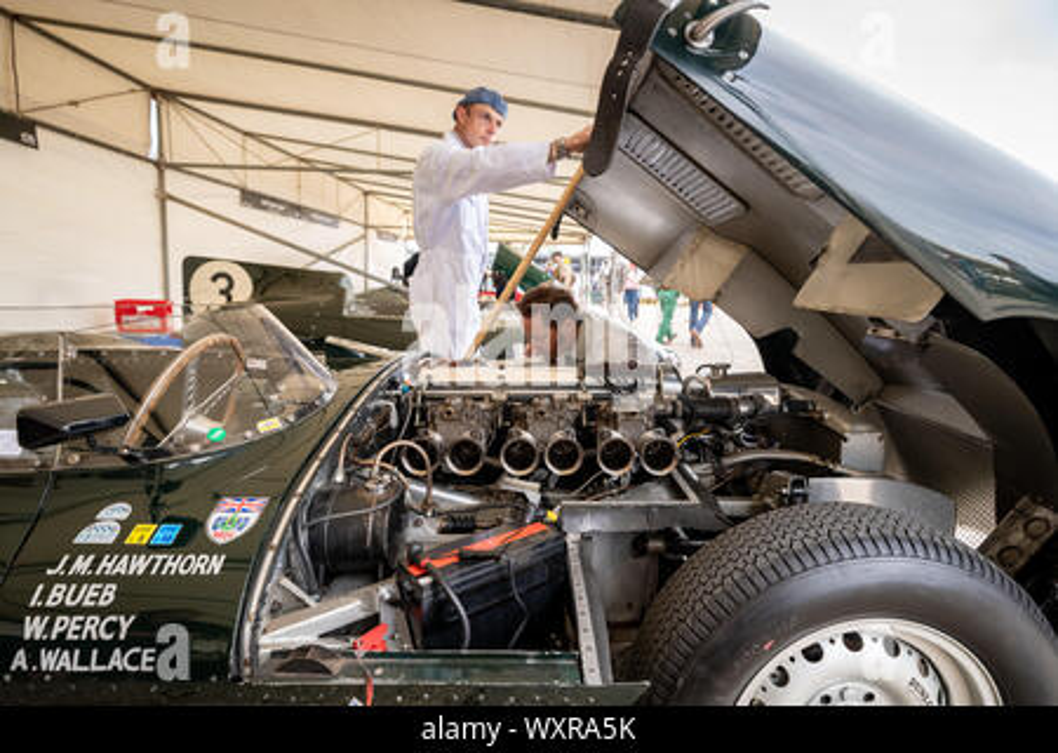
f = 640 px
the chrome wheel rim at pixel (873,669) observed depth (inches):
39.9
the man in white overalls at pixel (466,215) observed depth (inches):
85.5
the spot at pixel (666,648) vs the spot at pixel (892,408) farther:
spot at pixel (892,408)
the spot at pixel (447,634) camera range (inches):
41.6
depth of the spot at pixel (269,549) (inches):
38.1
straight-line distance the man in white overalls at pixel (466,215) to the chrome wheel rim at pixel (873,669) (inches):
67.6
